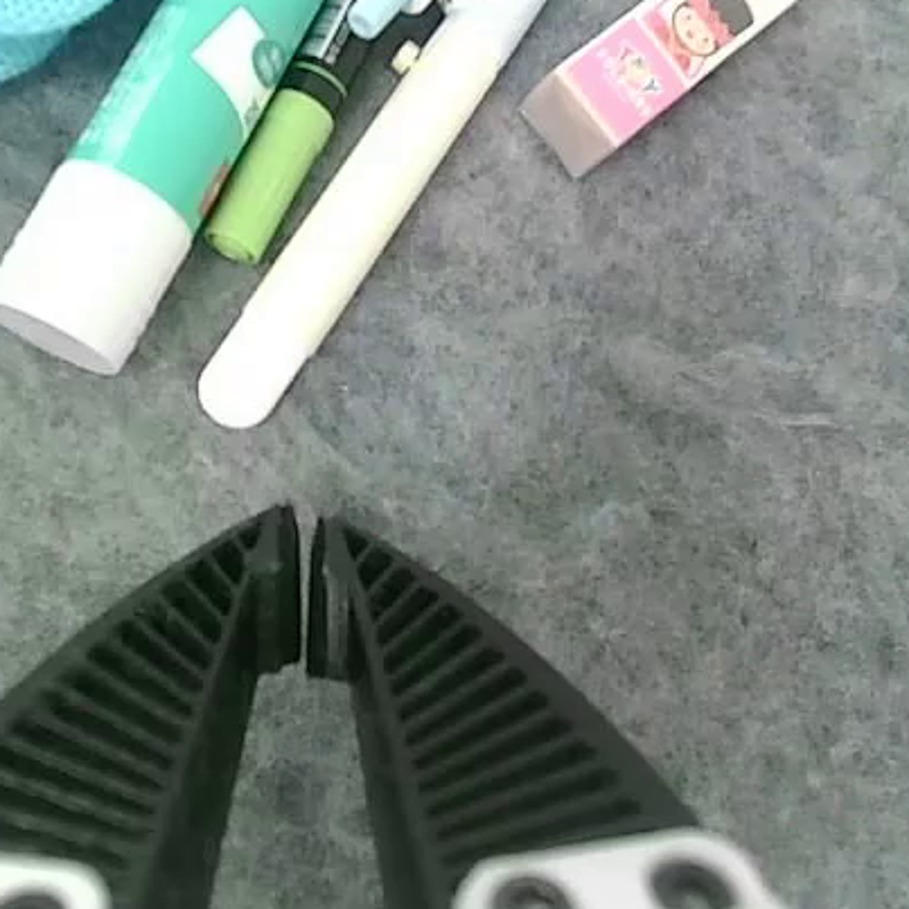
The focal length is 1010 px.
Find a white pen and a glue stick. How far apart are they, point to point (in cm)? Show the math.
White pen: pixel (411, 136), depth: about 15.4 cm
Glue stick: pixel (188, 111), depth: about 13.7 cm
Offset across the image: about 3.1 cm
Depth offset = 15.4 - 13.7 = 1.7 cm
Distance = sqrt(offset across the image^2 + depth offset^2) = sqrt(3.1^2 + 1.7^2) = 3.5 cm
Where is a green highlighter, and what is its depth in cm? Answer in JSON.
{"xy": [287, 156], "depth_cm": 15.1}
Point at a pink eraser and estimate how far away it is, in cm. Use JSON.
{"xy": [682, 30], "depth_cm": 16.5}
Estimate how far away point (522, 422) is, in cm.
16.2
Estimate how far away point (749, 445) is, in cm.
17.3
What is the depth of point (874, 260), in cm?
18.8
